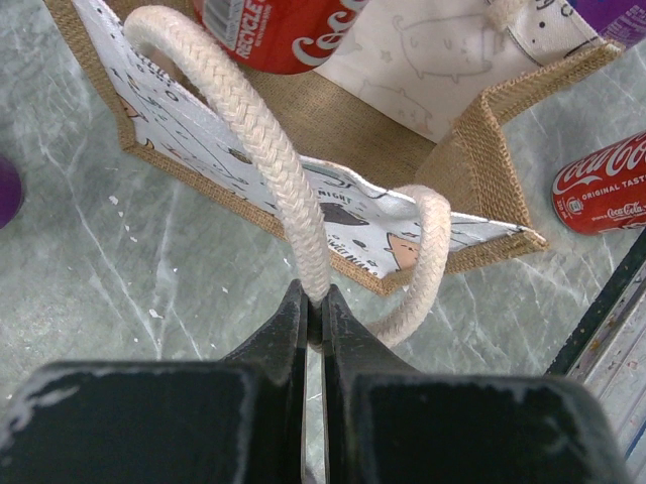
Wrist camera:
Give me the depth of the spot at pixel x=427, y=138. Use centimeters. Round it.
Somewhere near 31 centimeters.
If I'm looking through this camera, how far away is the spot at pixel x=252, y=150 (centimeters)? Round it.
Roughly 10 centimeters.
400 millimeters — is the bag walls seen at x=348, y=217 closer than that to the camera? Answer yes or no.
Yes.
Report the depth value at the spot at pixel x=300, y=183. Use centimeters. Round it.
Approximately 10 centimeters.
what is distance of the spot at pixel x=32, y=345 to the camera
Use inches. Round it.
10 inches.
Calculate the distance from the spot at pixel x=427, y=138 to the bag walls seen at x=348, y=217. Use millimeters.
152 millimeters or so.
